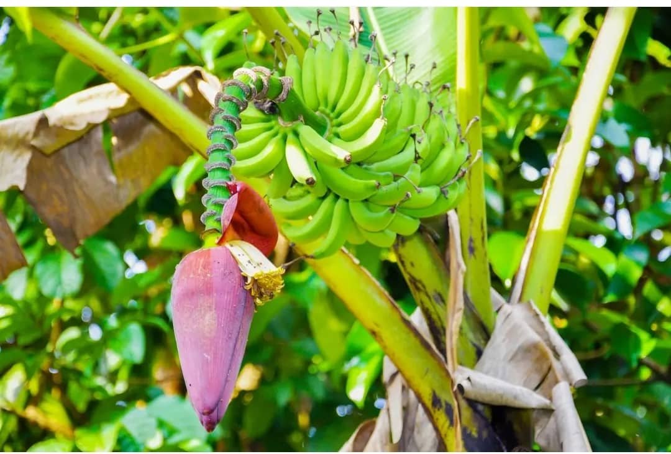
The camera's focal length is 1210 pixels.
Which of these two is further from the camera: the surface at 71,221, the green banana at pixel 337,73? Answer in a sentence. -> Of the surface at 71,221 and the green banana at pixel 337,73, the camera is farther from the surface at 71,221.
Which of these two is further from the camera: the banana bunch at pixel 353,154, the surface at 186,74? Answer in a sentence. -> Of the banana bunch at pixel 353,154 and the surface at 186,74, the camera is farther from the surface at 186,74.
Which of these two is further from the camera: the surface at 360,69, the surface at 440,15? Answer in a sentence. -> Of the surface at 360,69 and the surface at 440,15, the camera is farther from the surface at 440,15.
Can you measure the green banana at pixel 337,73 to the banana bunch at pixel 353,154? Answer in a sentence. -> The distance of the green banana at pixel 337,73 from the banana bunch at pixel 353,154 is about 0.2 m.
